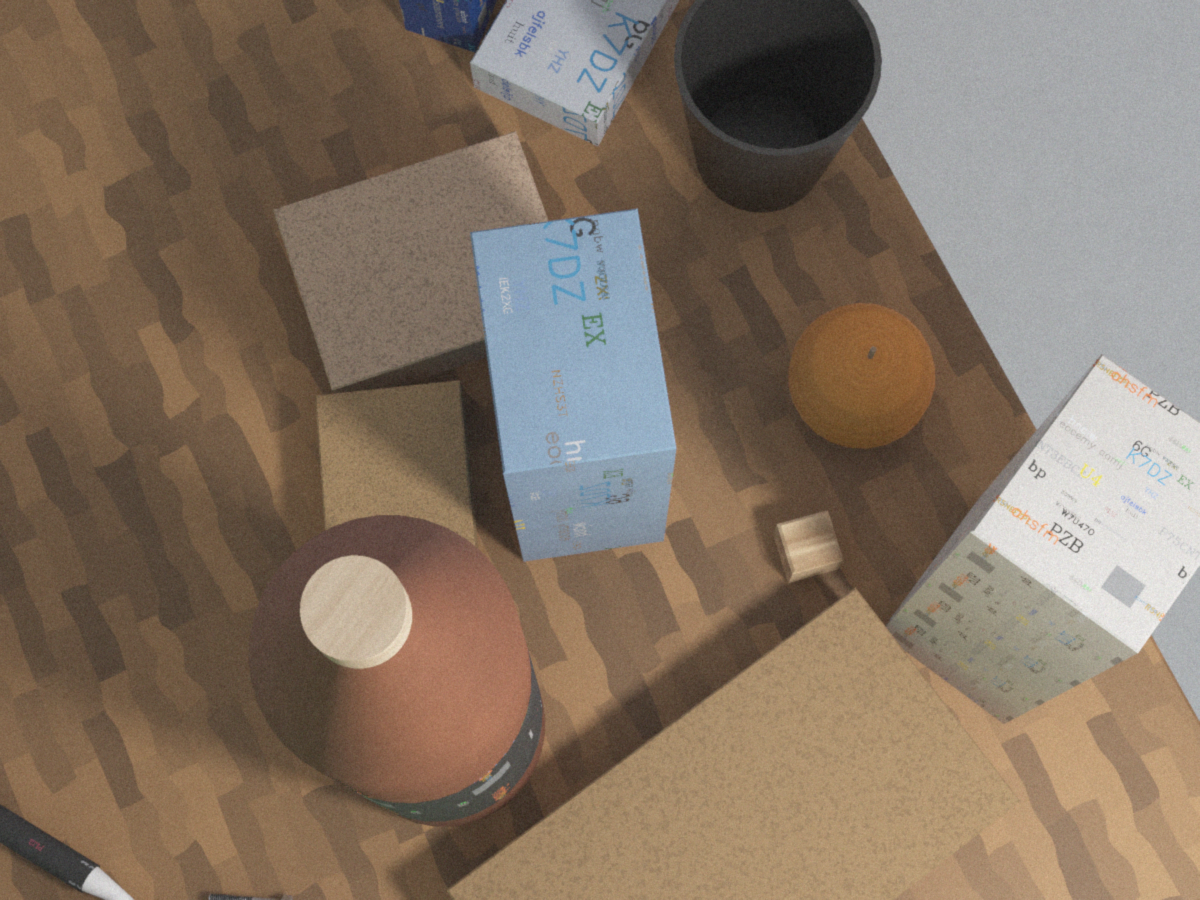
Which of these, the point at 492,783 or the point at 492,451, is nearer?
the point at 492,783

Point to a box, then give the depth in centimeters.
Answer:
(576, 382), 70.0 centimeters

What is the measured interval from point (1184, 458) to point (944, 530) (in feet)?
0.739

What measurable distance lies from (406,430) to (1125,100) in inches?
38.76

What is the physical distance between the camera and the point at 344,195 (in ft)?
2.855

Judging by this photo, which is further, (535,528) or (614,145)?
(614,145)

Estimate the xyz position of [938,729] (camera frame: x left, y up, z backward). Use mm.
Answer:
(-142, -117, -799)

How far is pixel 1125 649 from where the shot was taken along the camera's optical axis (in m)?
0.630

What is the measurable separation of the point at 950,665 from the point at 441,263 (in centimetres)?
28.7

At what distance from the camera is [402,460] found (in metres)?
0.841

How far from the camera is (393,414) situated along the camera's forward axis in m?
0.846

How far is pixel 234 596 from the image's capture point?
85.3 centimetres

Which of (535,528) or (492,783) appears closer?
(492,783)

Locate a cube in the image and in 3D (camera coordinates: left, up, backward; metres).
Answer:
[807,546], at (-0.091, -0.042, -0.833)

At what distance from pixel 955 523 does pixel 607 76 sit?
26.0 centimetres

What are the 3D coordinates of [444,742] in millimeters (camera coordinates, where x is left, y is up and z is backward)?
(48, -91, -593)

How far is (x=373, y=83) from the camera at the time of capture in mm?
914

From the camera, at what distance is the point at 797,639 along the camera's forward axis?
80.8 centimetres

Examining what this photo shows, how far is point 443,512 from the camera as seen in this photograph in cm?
83.5
